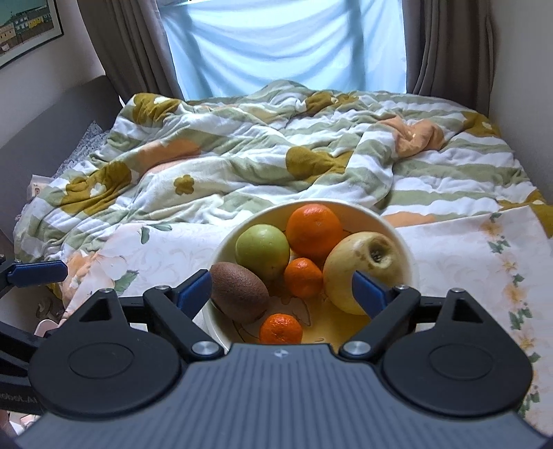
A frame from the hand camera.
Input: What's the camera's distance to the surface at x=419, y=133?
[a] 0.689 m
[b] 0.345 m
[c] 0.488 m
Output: [a]
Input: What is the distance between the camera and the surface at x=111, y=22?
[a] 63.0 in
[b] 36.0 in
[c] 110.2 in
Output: [b]
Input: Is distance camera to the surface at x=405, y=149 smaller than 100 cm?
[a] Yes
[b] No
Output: [a]
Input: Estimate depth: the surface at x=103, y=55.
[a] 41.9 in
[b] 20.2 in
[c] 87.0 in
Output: [a]
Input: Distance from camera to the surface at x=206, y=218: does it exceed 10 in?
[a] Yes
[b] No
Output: [a]
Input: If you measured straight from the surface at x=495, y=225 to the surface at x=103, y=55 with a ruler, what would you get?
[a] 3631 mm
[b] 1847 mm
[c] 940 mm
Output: [b]
